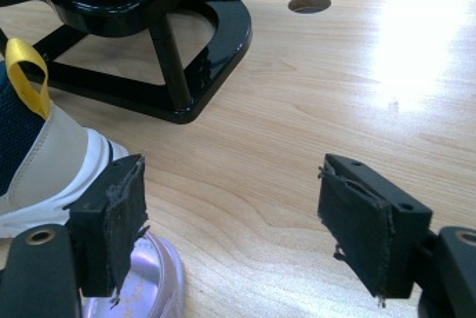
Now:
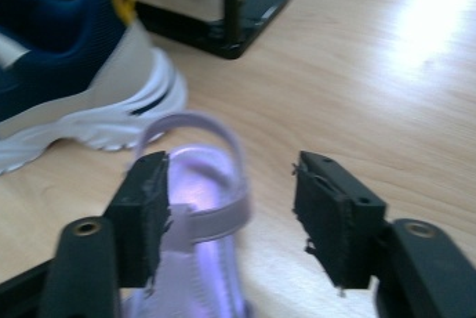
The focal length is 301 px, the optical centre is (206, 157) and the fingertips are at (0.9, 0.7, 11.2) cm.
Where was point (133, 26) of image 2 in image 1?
[52, 117]
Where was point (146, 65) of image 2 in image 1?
[75, 154]
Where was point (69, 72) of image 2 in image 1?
out of view
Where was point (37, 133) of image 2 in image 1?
out of view
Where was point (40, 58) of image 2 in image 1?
out of view
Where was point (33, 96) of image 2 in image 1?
out of view
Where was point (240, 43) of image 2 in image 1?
[191, 106]
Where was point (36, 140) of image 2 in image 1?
out of view
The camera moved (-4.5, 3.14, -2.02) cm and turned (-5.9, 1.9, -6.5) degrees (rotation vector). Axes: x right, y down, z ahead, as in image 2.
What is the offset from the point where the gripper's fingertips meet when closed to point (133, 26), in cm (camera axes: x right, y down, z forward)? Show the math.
Same point in image 1: (52, 117)
Lens distortion: small
Without the rotation = (52, 117) rotated by (5.9, -1.9, 6.5) degrees = (43, 65)
Parallax in x = 43 - 133 = -90 px
Pixels from centre = 43 - 206 = -163 px
Depth = (focal length * move right - pixels from centre * move ahead) / parallax = (301 * (-4.5) - (-163) * (-2.02)) / (-90) = (-1354.5 - 329.26) / (-90) = -1683.76 / (-90) = 18.7 cm
Right of the camera = (x - centre x) * depth / focal length = (133 - 206) * 18.7 / 301 = -4.5 cm
Down from the camera = (y - centre y) * depth / focal length = (26 - 157) * 18.7 / 301 = -8.1 cm
From the fingertips = (right, down, depth) - fingertips = (-4.5, -8.1, 18.7) - (0.9, 0.7, 11.2) = (-5.4, -8.8, 7.5) cm
Between the fingers? no
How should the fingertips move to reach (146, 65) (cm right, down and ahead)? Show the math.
Same point in image 1: (75, 154)
Lens distortion: small
Without the rotation = (75, 154) rotated by (5.9, -1.9, 6.5) degrees = (65, 107)
Parallax in x = 65 - 146 = -81 px
Pixels from centre = 65 - 206 = -141 px
Depth = (focal length * move right - pixels from centre * move ahead) / parallax = (301 * (-4.5) - (-141) * (-2.02)) / (-81) = (-1354.5 - 284.82) / (-81) = -1639.32 / (-81) = 20.2 cm
Right of the camera = (x - centre x) * depth / focal length = (146 - 206) * 20.2 / 301 = -4.0 cm
Down from the camera = (y - centre y) * depth / focal length = (65 - 157) * 20.2 / 301 = -6.2 cm
From the fingertips = (right, down, depth) - fingertips = (-4.0, -6.2, 20.2) - (0.9, 0.7, 11.2) = (-4.9, -6.9, 9.0) cm
Between the fingers? no
